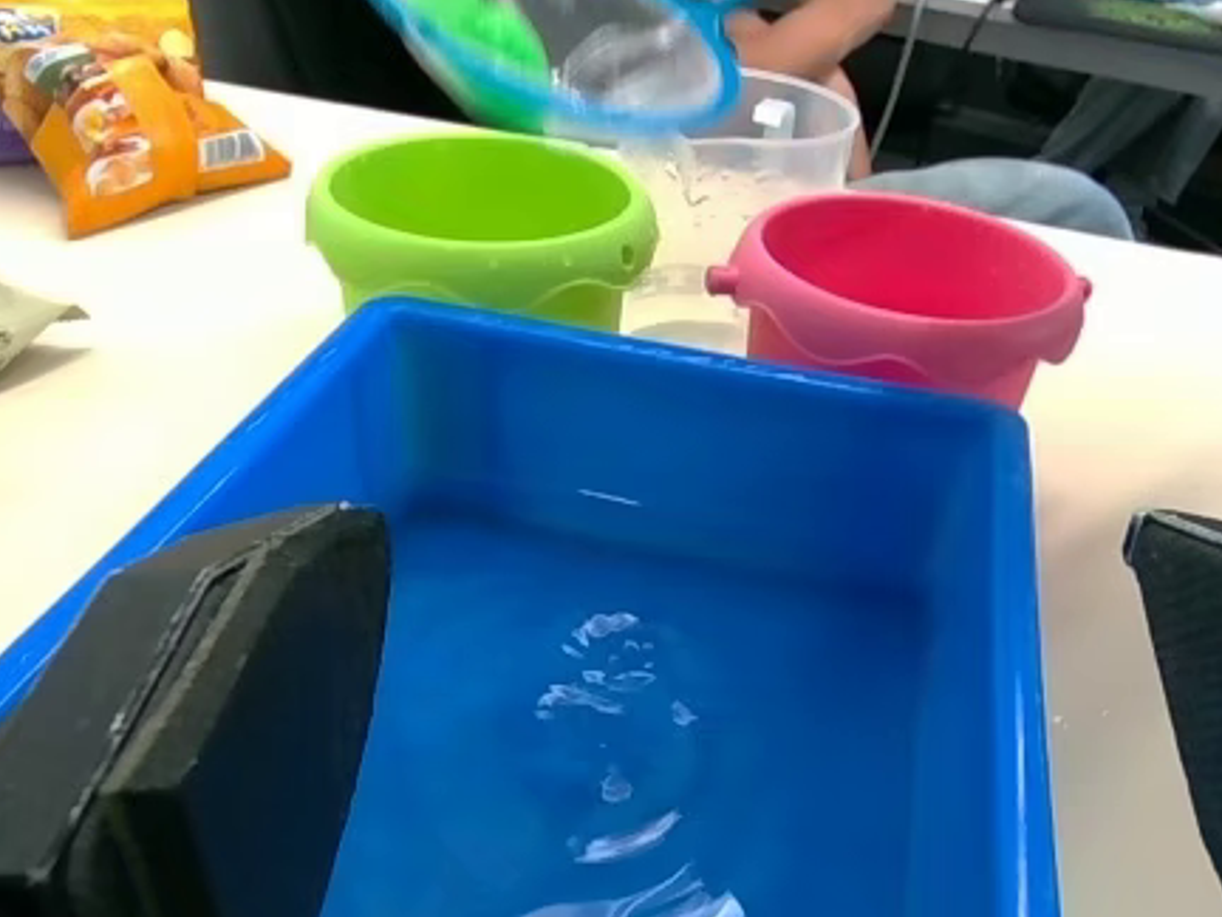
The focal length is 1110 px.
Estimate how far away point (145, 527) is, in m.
0.229
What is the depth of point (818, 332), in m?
0.332
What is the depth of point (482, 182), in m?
0.414
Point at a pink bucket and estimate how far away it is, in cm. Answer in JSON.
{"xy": [861, 261], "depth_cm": 40.7}
